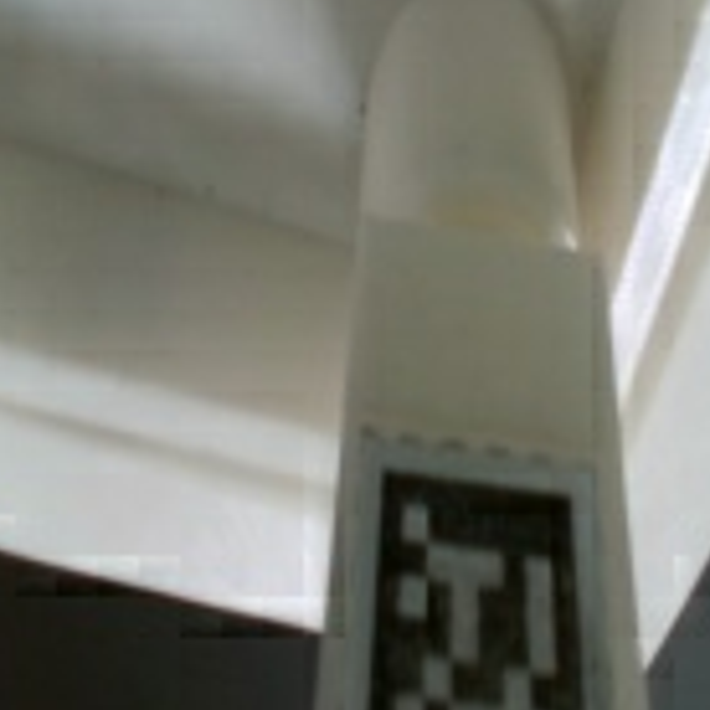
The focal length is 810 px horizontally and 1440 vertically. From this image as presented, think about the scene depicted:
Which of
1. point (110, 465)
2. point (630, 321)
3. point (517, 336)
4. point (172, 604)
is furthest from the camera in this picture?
point (172, 604)

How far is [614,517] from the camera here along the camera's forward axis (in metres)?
0.082

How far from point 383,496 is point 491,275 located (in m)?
0.022

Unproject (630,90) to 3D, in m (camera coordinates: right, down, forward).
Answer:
(0.040, -0.022, 0.115)

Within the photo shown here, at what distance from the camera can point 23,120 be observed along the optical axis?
0.452 ft

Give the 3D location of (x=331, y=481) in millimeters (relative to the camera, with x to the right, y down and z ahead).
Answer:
(-4, 11, 129)

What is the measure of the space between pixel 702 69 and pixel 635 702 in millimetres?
47

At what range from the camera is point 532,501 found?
0.272ft

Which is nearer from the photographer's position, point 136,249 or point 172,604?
point 136,249

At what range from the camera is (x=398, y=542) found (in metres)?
0.081

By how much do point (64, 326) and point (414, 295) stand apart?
58mm

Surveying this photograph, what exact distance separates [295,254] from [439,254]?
48mm

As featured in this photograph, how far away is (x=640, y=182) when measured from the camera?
0.108 metres

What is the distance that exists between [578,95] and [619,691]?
0.226 feet

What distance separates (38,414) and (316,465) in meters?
0.042

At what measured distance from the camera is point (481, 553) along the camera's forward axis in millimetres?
81

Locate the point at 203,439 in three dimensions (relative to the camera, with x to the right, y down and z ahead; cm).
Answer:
(-2.3, 0.7, 12.8)

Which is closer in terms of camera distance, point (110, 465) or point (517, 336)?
point (517, 336)

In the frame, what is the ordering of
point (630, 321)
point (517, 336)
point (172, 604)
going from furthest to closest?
1. point (172, 604)
2. point (630, 321)
3. point (517, 336)

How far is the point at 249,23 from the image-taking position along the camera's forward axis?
0.419ft

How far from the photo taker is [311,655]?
0.664ft

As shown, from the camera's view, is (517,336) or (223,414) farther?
(223,414)

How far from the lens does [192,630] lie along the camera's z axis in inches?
7.87
